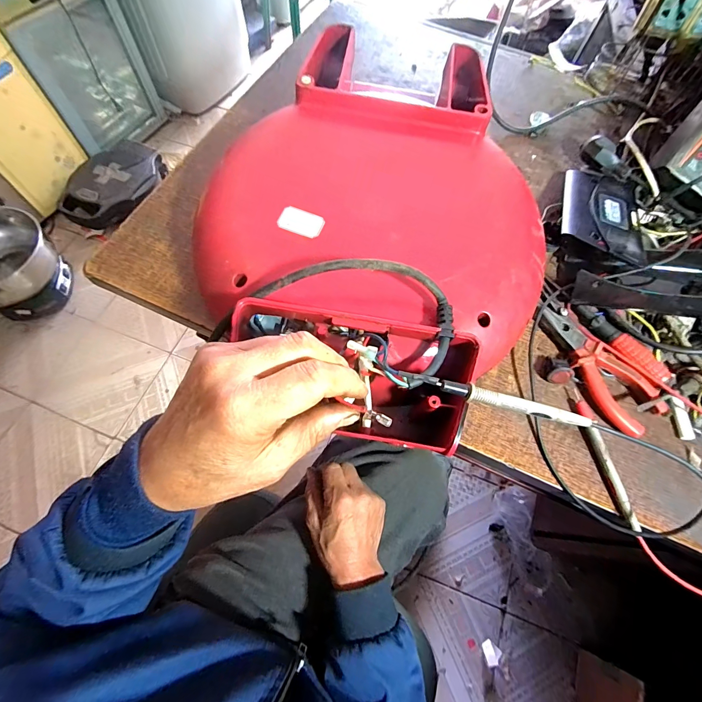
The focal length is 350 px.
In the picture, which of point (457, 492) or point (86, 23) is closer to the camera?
point (457, 492)

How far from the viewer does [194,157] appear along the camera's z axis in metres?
0.416

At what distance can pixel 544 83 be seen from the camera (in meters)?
0.526

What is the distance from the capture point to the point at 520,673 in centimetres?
88.3

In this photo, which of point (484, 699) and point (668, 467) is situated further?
point (484, 699)

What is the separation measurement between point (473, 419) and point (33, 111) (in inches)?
69.07

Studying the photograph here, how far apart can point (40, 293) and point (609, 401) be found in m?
1.559

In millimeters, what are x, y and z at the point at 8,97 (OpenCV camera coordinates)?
(-1116, -827, 1149)

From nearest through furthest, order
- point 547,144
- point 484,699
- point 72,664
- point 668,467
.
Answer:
point 72,664
point 668,467
point 547,144
point 484,699

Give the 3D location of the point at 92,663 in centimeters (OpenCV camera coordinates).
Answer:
(-16.0, 19.4, 21.8)

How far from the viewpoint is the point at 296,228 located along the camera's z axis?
29.9cm

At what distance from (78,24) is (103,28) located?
92mm

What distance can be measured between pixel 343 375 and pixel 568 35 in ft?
6.291

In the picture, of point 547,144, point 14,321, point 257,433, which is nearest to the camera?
point 257,433

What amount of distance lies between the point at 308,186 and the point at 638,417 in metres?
0.374

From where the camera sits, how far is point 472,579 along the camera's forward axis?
959 mm

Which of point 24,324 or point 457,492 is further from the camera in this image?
point 24,324

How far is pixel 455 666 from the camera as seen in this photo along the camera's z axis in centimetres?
88.5

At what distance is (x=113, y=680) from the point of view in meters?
0.221

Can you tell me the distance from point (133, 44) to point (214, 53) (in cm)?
35.8

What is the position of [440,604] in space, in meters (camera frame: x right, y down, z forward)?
(0.238, 0.671, 0.934)

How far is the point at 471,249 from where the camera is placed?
12.08 inches

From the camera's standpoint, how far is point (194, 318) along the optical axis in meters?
0.341
